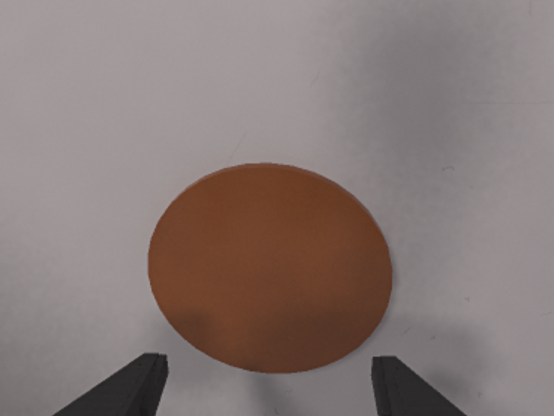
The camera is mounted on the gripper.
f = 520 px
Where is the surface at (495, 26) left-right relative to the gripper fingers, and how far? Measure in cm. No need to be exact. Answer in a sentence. With respect to the gripper tips, the lateral displacement of the surface at (495, 26) is 7 cm to the right.
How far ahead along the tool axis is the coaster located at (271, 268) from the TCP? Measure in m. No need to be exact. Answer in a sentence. Along the tool axis, the coaster located at (271, 268) sits beyond the tool tip by 0.04 m.
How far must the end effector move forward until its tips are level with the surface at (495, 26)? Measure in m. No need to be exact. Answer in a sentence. Along the gripper's pointing direction, the surface at (495, 26) lies ahead of the fingertips by 0.04 m.
